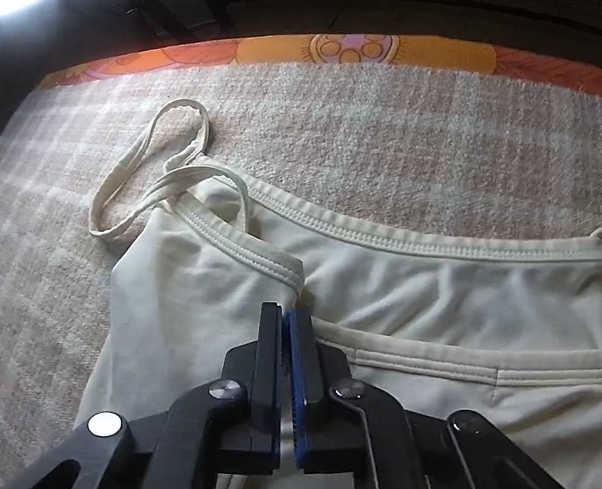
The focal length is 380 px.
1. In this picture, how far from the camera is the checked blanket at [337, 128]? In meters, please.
Depth: 0.172 m.
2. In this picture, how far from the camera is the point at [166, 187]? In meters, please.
Depth: 0.175 m.
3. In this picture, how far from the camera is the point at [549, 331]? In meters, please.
Depth: 0.113 m.
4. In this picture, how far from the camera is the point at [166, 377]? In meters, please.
Depth: 0.131 m.
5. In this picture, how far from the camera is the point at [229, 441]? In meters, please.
Depth: 0.069 m.
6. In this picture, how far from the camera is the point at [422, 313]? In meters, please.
Depth: 0.130 m.
